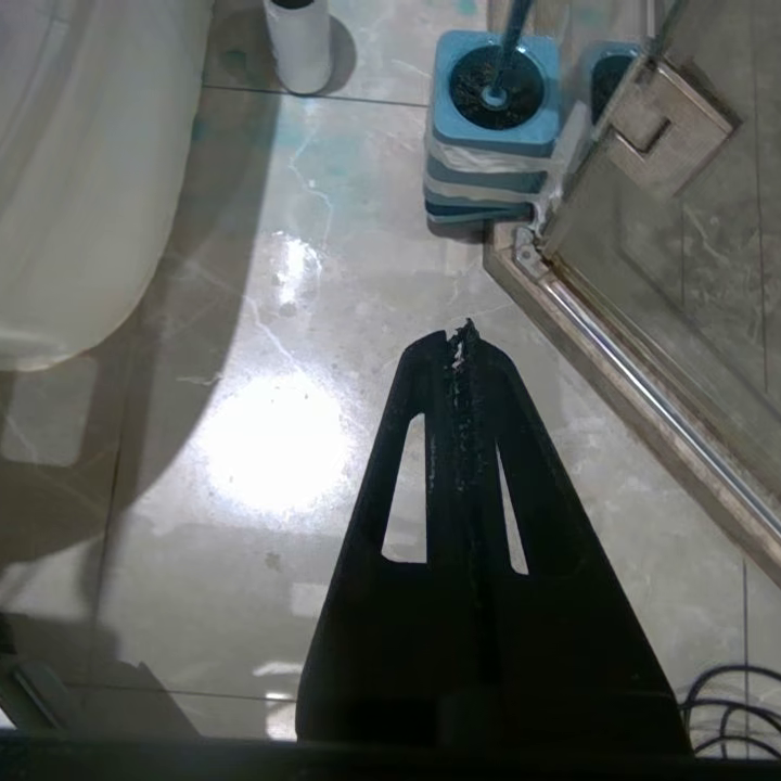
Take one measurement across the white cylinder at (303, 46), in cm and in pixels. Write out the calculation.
Real span ≈ 5.5 cm
Edges: (272, 48), (330, 46)
Apparent span = √((330 − 272)² + (48 − 46)²) = 58 px
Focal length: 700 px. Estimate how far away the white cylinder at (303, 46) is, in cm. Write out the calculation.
Distance from the camera = focal length × real span / apparent span = 700 × 5.5 / 58 = 66.4 cm
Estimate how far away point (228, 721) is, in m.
0.576
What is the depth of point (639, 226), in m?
0.510
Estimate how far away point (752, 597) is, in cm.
58.3
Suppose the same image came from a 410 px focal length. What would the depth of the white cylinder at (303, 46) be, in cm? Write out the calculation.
Distance from the camera = focal length × real span / apparent span = 410 × 5.5 / 58 = 38.9 cm
